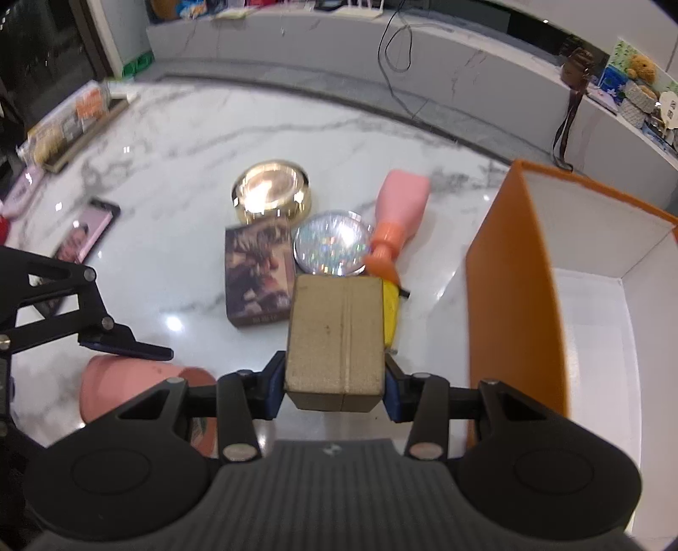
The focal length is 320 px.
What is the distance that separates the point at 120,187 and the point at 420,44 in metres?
1.16

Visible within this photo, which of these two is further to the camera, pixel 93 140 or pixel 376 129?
pixel 93 140

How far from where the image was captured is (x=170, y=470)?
0.04m

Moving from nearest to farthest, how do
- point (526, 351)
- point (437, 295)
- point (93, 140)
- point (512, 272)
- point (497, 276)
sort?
1. point (526, 351)
2. point (512, 272)
3. point (497, 276)
4. point (437, 295)
5. point (93, 140)

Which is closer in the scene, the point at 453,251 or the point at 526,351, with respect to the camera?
the point at 526,351

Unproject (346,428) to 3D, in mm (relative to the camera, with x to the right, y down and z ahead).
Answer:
(8, 102, 209)

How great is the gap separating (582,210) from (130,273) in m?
0.42

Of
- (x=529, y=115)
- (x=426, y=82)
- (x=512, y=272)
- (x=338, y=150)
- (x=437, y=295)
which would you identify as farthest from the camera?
(x=426, y=82)

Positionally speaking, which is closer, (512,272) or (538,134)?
(512,272)

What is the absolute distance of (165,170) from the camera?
354 millimetres

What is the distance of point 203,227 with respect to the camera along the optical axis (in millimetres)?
301

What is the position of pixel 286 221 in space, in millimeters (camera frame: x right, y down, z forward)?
(-41, -53, 267)

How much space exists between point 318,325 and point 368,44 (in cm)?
136.7

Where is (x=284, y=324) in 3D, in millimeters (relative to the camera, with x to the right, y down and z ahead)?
(-39, 32, 247)

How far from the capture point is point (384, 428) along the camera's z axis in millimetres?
207

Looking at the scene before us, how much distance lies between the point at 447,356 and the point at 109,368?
0.22 m

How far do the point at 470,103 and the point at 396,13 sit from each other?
0.53 metres

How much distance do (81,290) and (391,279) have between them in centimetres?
20.6

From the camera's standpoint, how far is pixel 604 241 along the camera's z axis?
21.3 centimetres

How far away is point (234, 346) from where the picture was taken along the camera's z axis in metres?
0.24

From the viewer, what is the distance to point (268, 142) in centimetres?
36.3

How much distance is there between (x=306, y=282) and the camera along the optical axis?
0.457 ft

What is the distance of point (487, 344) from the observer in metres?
0.20
